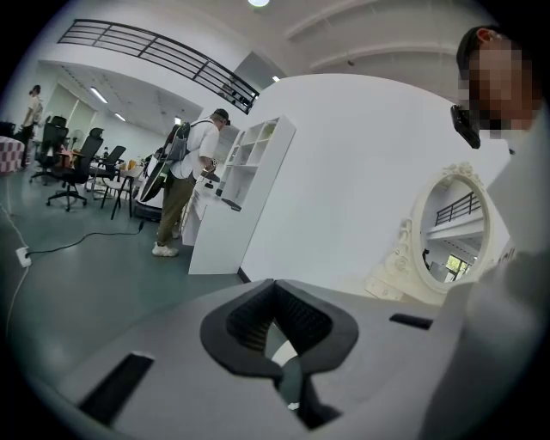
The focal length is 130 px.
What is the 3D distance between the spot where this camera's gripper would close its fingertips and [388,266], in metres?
0.748

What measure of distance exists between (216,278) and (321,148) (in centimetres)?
166.0

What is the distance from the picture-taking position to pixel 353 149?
2.734 feet

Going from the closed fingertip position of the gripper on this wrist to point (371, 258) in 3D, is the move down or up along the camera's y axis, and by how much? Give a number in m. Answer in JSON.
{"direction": "down", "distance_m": 0.184}

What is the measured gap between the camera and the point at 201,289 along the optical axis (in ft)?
3.298

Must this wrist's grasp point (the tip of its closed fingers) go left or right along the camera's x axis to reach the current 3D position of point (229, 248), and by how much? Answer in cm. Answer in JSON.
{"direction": "left", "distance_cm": 46.6}

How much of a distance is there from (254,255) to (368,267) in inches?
41.14

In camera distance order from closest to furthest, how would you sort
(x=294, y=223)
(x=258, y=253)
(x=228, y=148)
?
1. (x=294, y=223)
2. (x=258, y=253)
3. (x=228, y=148)

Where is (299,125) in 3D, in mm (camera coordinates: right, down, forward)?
(317, -1096, 1340)

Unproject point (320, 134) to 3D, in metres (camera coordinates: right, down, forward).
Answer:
(0.459, -0.803, 1.096)

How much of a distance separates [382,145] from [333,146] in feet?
1.324

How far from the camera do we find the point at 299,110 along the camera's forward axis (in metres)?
1.406

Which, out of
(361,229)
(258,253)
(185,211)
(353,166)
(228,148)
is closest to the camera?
(361,229)

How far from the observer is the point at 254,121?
2.308 m

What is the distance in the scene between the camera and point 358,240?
27.63 inches

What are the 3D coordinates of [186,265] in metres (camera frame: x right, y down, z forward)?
(-0.927, 0.526, 1.187)

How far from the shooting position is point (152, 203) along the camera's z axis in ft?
5.250

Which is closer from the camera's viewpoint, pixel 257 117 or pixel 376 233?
pixel 376 233

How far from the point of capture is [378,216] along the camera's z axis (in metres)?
0.644

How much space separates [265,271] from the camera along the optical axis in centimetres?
118.4

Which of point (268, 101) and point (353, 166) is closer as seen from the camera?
point (353, 166)

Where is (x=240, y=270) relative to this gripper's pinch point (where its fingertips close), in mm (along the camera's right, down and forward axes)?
(-399, 588, 1354)

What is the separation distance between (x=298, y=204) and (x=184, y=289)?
4.067 feet

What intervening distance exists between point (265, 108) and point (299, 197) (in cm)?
228.5

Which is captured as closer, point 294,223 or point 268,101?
point 294,223

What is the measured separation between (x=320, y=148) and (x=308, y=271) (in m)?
1.061

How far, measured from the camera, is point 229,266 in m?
1.392
